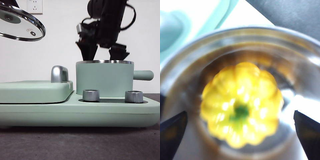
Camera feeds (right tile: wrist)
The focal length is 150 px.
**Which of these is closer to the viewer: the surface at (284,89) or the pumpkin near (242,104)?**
the pumpkin near (242,104)

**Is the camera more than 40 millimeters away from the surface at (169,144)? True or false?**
true

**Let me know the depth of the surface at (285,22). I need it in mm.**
222 millimeters

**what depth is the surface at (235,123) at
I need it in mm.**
132 millimeters

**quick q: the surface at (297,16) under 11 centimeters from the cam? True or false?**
false

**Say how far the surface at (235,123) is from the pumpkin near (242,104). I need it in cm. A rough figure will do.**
2 centimeters

